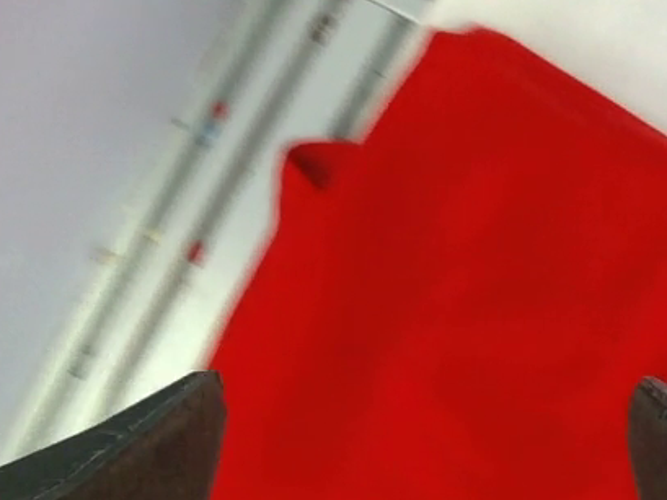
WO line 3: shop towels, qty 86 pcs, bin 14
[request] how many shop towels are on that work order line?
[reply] 86 pcs
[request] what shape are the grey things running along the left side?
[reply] They're long, straight, narrow strips running diagonally.
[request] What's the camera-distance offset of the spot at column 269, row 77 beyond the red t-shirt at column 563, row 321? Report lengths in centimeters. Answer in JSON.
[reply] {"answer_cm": 6.9}
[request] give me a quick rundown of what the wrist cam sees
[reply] A large piece of bright red fabric covers much of the view, lying on a pale surface. Long grey and white strips with small coloured marks run diagonally on the left, and dark gripper fingers show at the lower edges. The image is quite blurry.
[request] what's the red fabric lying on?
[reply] It's lying on a whitish surface.
